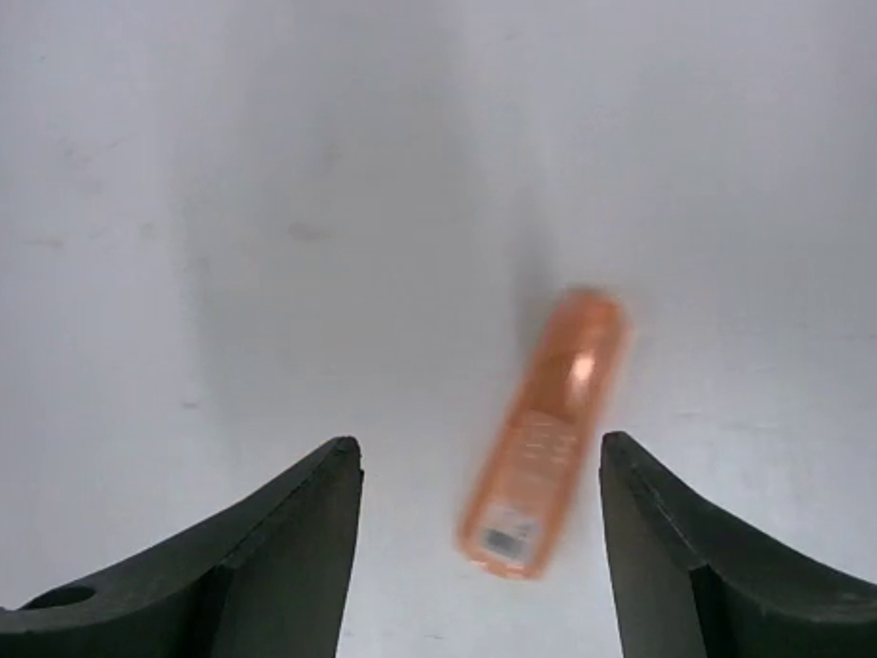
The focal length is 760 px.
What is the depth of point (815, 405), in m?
0.221
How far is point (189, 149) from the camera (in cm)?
23.1
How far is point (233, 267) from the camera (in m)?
0.231
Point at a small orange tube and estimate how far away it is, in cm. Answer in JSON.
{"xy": [546, 430], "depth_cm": 21.5}
